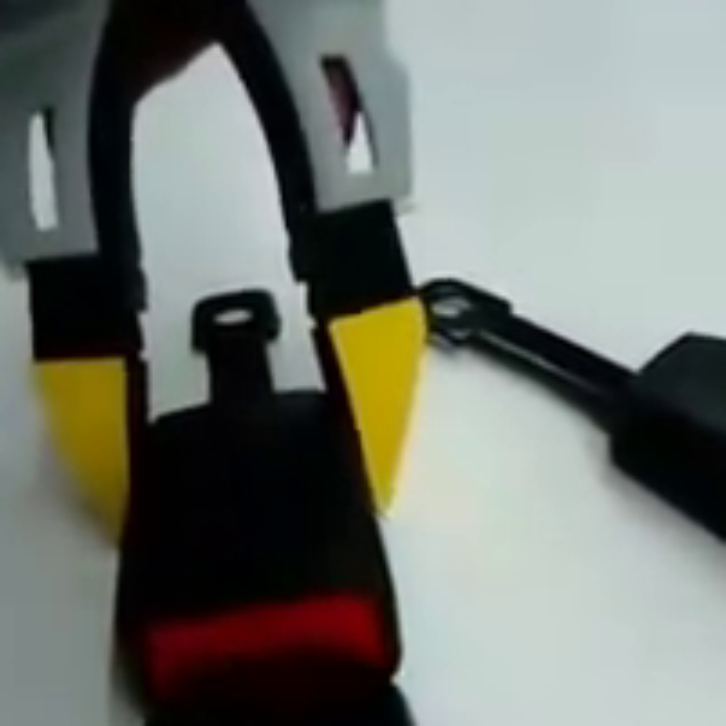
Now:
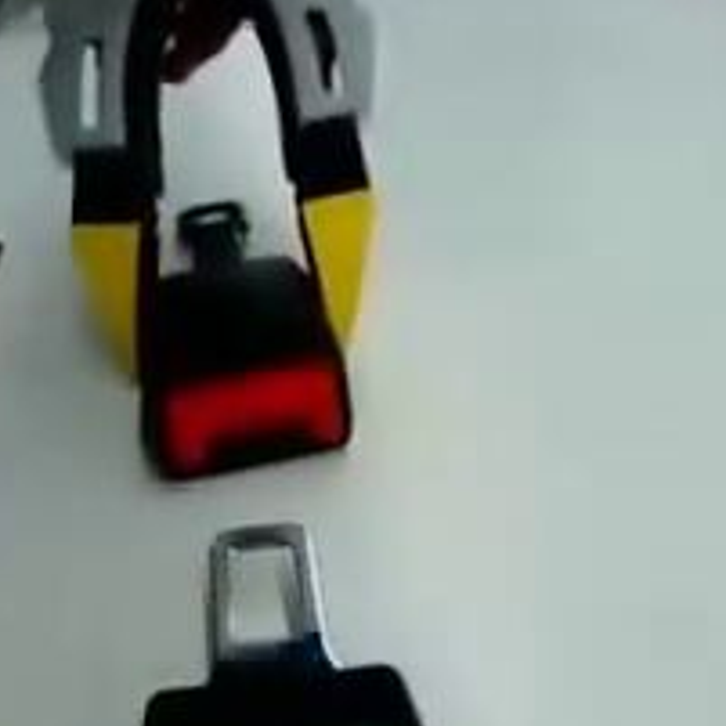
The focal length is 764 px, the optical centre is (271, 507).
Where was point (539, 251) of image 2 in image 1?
out of view
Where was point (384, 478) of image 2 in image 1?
out of view
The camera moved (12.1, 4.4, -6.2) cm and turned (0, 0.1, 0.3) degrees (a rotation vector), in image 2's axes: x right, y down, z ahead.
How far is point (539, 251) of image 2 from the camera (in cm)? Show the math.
In image 1: out of view, so can't triangulate
Depth ≈ 25.7 cm
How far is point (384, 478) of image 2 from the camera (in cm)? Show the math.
In image 1: out of view, so can't triangulate
Depth ≈ 18.8 cm
